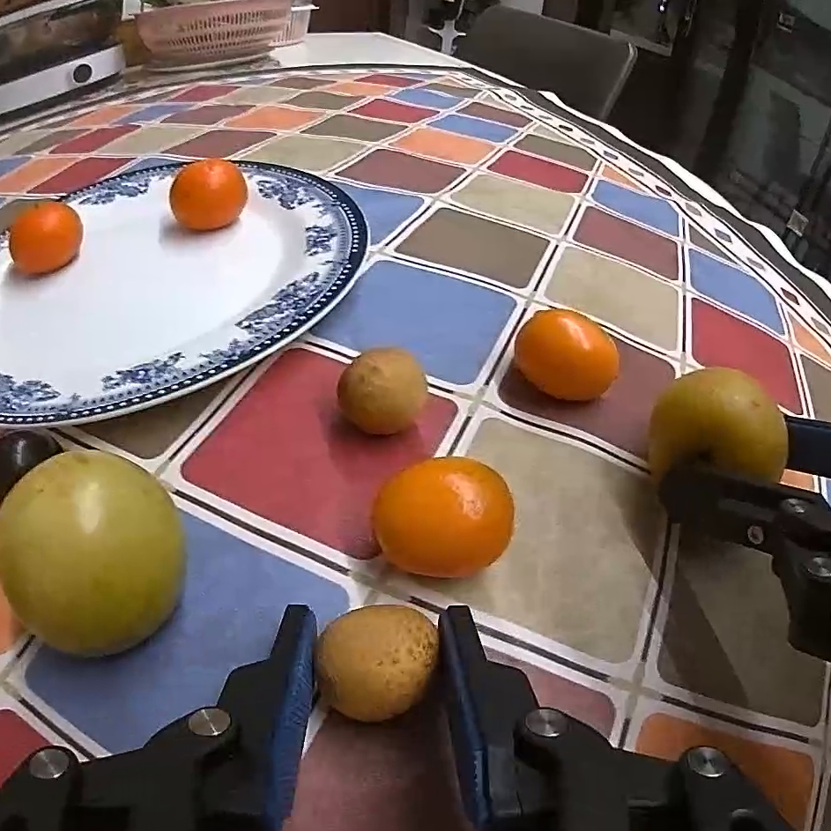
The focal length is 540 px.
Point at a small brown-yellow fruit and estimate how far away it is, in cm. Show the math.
Position in the image: (378, 670)
Edges: (377, 604), (377, 723)
Apparent span = 723 − 604 = 119 px
Real span ≈ 2.6 cm
Depth = focal length × real span ÷ apparent span = 540 × 2.6 ÷ 119 = 11.8 cm
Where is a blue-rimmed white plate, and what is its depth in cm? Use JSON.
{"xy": [136, 308], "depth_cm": 20.2}
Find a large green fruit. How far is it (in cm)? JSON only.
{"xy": [87, 551], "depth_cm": 10.0}
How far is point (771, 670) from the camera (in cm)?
12.6
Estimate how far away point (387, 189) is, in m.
0.286
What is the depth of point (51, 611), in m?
0.098
